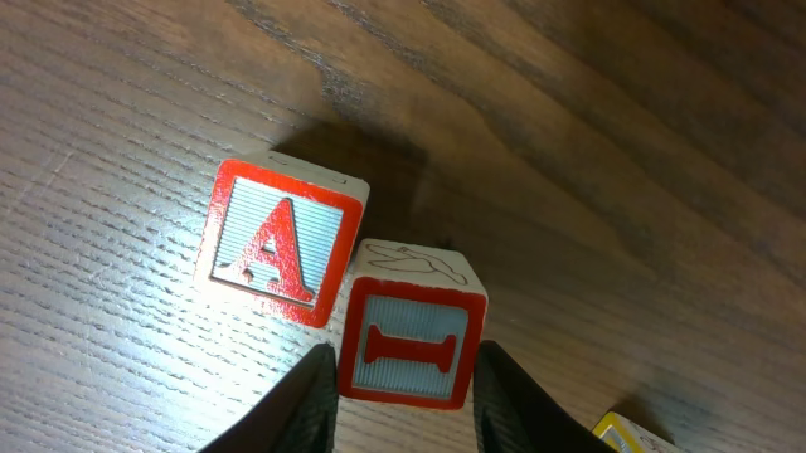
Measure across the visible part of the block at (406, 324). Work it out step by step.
Physical size: about 2.9 cm
Edges: (346, 316), (480, 335)
Size in pixels = sqrt((480 - 346)^2 + (335 - 316)^2) = 135 px
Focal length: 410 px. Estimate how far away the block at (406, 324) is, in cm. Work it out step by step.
Depth = focal length * physical size / size in pixels = 410 * 2.9 / 135 = 8.8 cm
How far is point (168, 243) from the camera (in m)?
0.113
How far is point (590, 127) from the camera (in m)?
0.110
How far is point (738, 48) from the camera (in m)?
0.108
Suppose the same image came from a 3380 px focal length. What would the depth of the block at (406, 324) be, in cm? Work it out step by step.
Depth = focal length * physical size / size in pixels = 3380 * 2.9 / 135 = 72.6 cm
